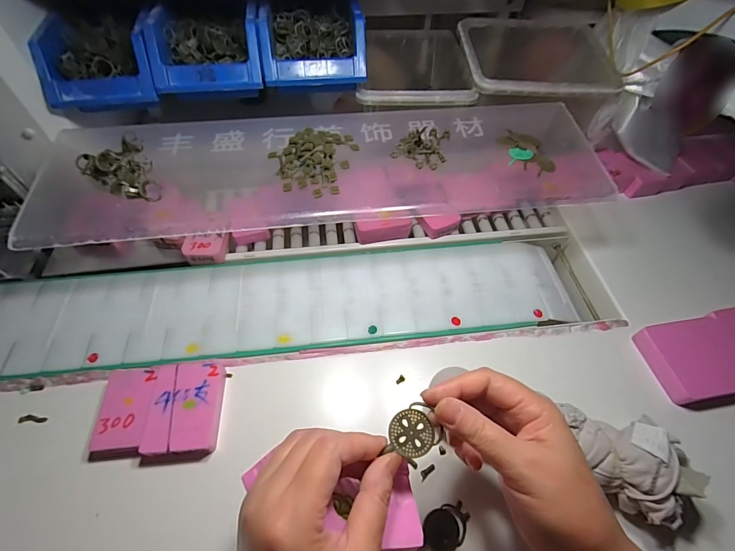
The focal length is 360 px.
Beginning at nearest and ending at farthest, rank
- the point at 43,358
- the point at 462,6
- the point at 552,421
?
the point at 552,421
the point at 43,358
the point at 462,6

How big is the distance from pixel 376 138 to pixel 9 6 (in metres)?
0.410

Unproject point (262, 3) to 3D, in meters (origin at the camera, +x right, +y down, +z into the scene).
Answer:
(-0.128, -0.332, 0.440)

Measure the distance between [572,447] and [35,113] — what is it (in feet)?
2.064

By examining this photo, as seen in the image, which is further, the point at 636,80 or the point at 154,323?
the point at 636,80

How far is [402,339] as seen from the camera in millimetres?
393

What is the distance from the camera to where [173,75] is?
1.375 feet

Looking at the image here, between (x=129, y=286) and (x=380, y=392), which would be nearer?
(x=380, y=392)

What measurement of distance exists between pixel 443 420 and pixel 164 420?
25.1cm

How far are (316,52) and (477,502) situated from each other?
1.685 ft

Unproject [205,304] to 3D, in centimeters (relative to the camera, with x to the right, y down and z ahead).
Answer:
(-18.1, 3.3, 40.4)

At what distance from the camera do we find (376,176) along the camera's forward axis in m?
0.511

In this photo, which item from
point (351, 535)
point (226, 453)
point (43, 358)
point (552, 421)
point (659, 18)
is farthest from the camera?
point (659, 18)

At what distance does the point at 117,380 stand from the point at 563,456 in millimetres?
378

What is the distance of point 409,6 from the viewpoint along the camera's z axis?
54.2 cm

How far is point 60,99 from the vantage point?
425 mm

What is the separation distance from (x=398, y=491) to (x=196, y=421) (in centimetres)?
19.4

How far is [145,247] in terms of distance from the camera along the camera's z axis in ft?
1.513

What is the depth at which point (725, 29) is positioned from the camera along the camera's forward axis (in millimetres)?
398

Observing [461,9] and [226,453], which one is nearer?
[226,453]

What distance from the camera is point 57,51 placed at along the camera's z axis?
423 millimetres

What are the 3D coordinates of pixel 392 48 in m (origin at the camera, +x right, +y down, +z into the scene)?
(0.041, -0.367, 0.584)

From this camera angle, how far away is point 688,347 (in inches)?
15.05
